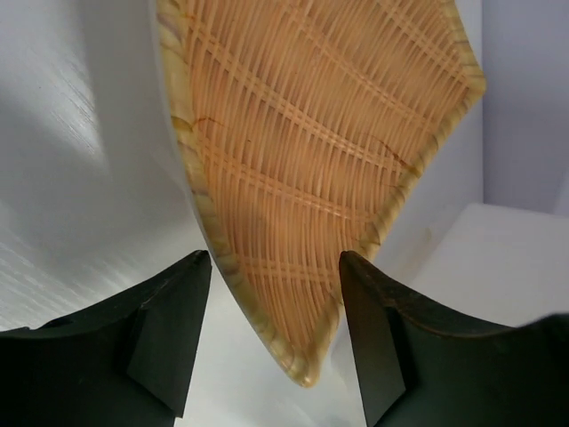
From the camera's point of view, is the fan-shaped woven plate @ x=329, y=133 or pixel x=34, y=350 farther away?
fan-shaped woven plate @ x=329, y=133

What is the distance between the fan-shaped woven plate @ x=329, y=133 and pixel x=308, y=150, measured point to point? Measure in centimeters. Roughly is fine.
2

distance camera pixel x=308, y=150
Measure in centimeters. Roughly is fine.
18

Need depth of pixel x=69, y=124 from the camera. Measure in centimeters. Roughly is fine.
12

